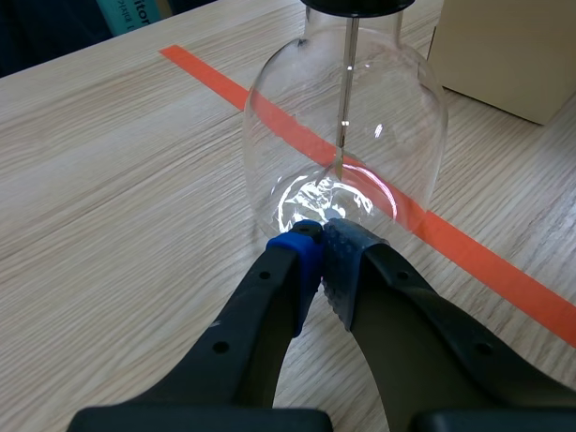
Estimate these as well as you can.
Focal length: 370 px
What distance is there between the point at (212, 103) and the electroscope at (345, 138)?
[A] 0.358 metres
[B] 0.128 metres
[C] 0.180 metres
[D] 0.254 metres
[C]
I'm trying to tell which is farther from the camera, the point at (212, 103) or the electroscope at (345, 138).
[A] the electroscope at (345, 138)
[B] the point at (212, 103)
[B]
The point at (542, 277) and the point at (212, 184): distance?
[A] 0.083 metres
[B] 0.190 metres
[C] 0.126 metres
[B]
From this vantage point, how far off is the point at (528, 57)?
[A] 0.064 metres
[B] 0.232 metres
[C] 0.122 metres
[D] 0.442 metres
[B]
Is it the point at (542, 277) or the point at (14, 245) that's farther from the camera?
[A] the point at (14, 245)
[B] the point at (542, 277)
[A]
